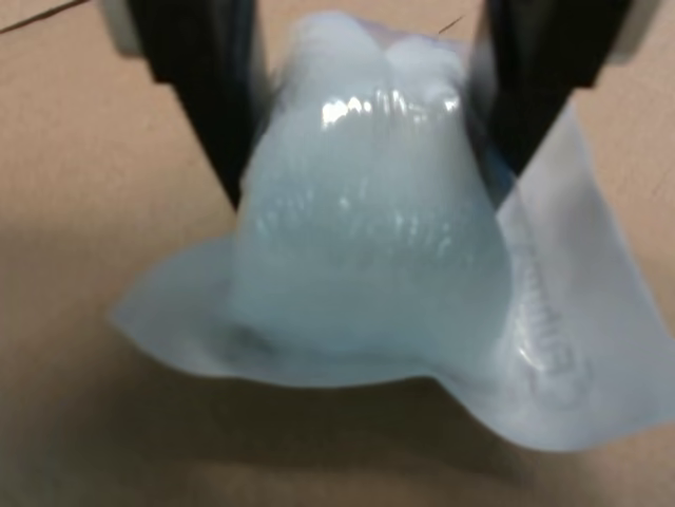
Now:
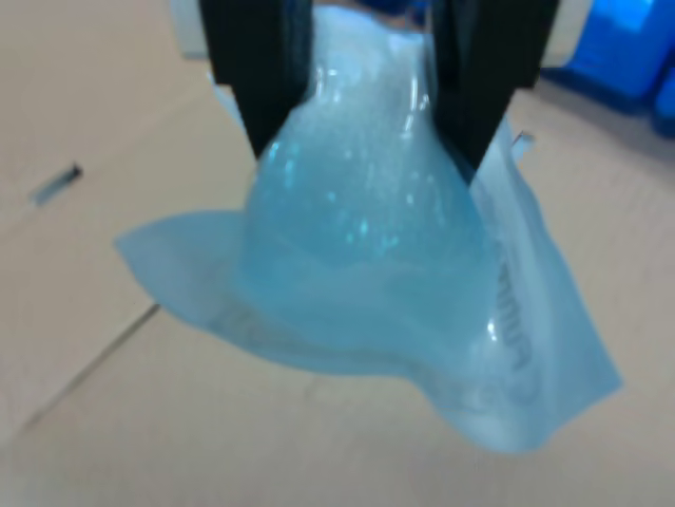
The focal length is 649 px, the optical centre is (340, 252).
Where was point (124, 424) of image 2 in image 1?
[6, 122]
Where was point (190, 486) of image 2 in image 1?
[106, 213]
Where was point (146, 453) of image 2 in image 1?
[34, 162]
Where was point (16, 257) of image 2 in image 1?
out of view
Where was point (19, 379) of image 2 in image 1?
out of view
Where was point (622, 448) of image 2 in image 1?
out of view
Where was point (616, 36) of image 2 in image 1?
out of view
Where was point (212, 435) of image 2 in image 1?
[155, 153]
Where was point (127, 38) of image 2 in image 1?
out of view
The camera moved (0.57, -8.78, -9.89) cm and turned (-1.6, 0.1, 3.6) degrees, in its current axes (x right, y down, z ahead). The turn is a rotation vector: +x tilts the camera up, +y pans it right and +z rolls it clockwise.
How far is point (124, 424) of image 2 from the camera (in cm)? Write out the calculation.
Match in image 1: (6, 122)
Lens distortion: small
Corrected for the turn = (6, 122) rotated by (1.6, -0.1, -3.6) degrees = (-5, 124)
Parallax in y = 124 - 424 = -300 px
Pixels from centre = 124 - 252 = -128 px
Depth = (focal length · move down - pixels from centre · move ahead) / parallax = (649 · (-8.78) - (-128) · (-9.89)) / (-300) = (-5698.22 - 1265.92) / (-300) = -6964.14 / (-300) = 23.2 cm
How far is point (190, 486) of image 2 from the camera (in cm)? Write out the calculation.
Match in image 1: (106, 213)
Lens distortion: small
Corrected for the turn = (106, 213) rotated by (1.6, -0.1, -3.6) degrees = (102, 210)
Parallax in y = 210 - 486 = -276 px
Pixels from centre = 210 - 252 = -42 px
Depth = (focal length · move down - pixels from centre · move ahead) / parallax = (649 · (-8.78) - (-42) · (-9.89)) / (-276) = (-5698.22 - 415.38) / (-276) = -6113.6 / (-276) = 22.2 cm
